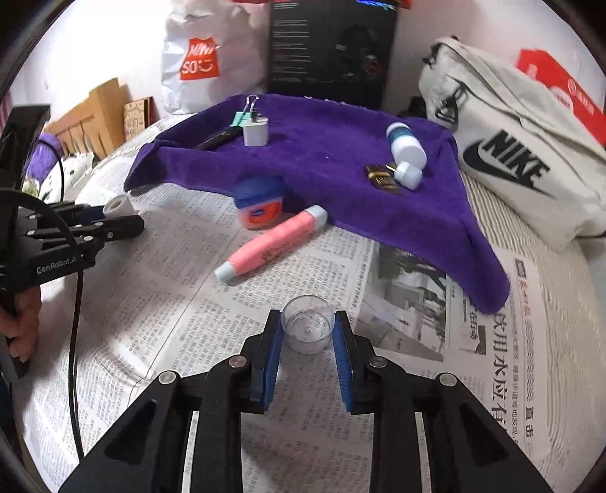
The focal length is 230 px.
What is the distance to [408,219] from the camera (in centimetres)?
14.6

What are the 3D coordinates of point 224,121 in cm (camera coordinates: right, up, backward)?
(-12.4, 20.1, -28.7)

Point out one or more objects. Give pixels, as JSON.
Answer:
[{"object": "clear cup", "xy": [309, 329]}]

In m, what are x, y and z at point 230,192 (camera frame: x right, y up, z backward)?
(-0.067, 0.057, -0.189)

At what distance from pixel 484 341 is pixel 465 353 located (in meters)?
0.021

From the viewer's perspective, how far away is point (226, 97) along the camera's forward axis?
1.091ft

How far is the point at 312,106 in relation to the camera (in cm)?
28.9

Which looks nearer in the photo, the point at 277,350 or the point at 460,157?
the point at 277,350

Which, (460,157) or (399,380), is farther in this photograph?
(460,157)

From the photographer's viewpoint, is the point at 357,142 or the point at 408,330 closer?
the point at 408,330

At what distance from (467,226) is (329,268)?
0.101 meters

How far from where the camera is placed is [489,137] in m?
0.193

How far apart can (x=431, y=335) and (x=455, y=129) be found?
269 millimetres

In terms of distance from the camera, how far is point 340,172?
0.215 metres

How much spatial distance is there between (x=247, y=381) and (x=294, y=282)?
0.079 metres

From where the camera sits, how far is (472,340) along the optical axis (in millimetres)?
120

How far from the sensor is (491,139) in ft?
0.635

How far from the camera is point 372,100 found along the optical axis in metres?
0.312
